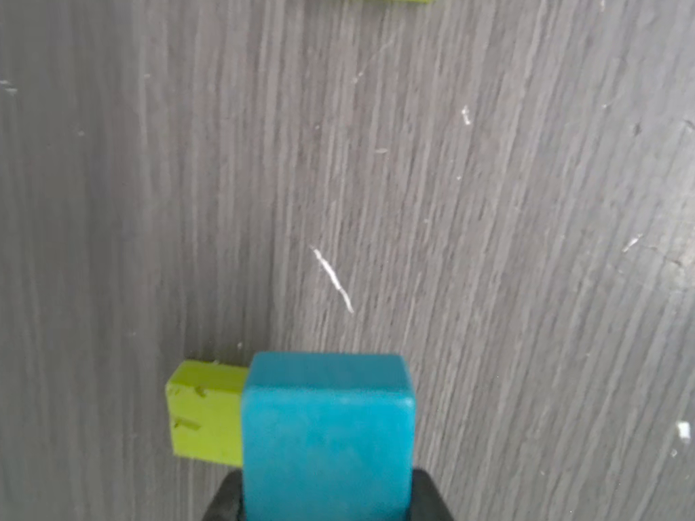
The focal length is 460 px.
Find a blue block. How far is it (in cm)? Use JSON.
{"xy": [327, 406], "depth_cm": 7.1}
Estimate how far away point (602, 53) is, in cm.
11.3
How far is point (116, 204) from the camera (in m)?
0.154
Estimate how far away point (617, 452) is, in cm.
14.6
